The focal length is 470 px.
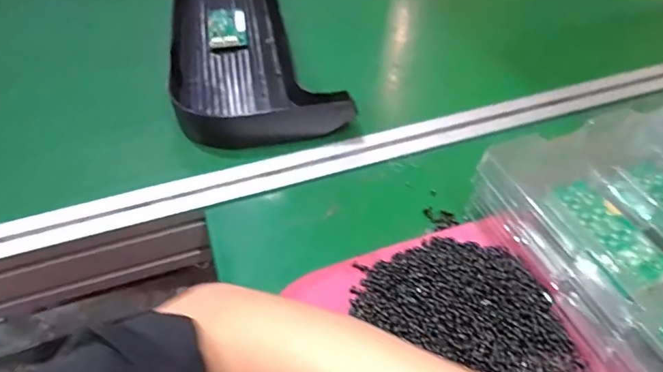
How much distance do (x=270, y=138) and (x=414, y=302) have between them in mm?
227

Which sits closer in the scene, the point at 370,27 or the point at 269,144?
the point at 269,144

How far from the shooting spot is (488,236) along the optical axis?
389 mm

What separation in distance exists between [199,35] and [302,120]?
0.257 metres

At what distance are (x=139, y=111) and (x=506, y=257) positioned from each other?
1.226 meters

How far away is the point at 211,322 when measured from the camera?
0.857ft

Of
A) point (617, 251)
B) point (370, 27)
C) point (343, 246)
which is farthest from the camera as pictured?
point (370, 27)

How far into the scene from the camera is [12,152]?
3.930 ft

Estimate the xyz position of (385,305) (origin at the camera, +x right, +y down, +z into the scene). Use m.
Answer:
(0.040, 0.088, 0.342)

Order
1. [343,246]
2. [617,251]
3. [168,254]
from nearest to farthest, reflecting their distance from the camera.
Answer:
1. [617,251]
2. [343,246]
3. [168,254]

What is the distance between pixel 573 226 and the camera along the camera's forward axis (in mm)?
357

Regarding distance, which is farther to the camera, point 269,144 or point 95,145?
point 95,145

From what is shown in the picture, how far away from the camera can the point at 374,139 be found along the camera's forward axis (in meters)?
0.489

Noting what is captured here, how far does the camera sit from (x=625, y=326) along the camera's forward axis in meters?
0.315

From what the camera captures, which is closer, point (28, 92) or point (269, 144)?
point (269, 144)

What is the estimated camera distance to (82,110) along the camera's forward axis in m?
1.259

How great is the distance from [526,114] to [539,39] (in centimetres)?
29.0

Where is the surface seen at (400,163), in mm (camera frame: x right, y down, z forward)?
(67, -21, 462)

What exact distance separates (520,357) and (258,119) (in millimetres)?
304

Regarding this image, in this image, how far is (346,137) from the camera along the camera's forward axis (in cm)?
49.4

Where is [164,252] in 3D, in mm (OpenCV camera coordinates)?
(-165, 66, 459)

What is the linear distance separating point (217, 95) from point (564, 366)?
0.447 metres

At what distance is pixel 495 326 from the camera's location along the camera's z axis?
1.073ft
